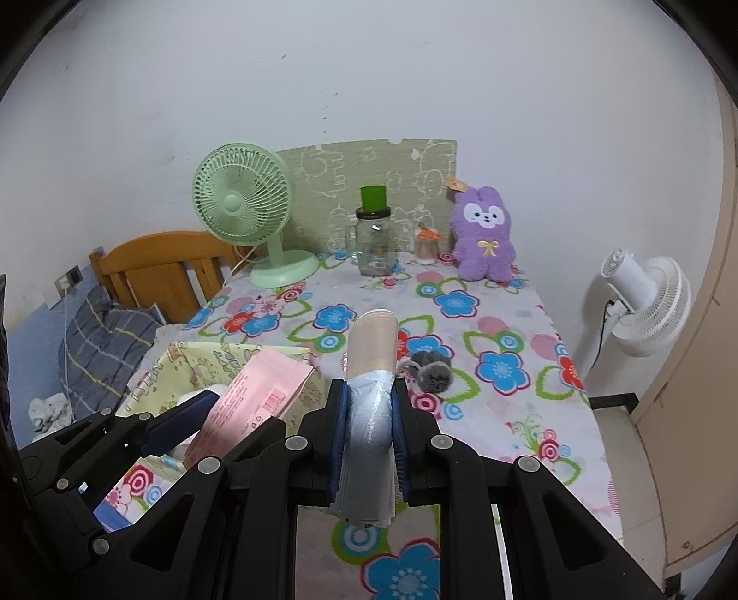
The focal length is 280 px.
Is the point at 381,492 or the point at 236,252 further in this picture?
the point at 236,252

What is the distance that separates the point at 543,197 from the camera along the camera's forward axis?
558 millimetres

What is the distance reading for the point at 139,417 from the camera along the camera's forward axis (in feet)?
0.336

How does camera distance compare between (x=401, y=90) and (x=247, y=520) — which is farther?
(x=401, y=90)

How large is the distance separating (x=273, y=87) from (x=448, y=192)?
0.507m

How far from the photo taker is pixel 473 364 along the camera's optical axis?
373 mm

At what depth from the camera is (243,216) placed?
1.552 ft

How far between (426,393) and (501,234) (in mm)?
386

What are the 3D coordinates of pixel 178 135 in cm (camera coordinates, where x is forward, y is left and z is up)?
(56.9, 55.5, 53.3)

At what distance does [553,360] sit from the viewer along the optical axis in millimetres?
358

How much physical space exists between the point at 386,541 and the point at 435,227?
647 millimetres

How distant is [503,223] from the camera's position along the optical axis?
1.749ft

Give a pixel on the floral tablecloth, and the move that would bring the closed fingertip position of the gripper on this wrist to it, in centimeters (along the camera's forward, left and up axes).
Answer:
(498, 333), offset (29.2, -21.0, 1.0)

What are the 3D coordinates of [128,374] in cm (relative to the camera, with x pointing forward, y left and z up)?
(67.8, 78.4, -19.2)

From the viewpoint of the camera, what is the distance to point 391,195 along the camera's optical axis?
0.635 m

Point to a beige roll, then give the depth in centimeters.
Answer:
[371, 365], 11.6 centimeters

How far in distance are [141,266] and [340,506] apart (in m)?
1.156

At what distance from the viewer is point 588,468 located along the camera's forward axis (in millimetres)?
213

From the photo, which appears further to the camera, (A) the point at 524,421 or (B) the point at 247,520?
(A) the point at 524,421
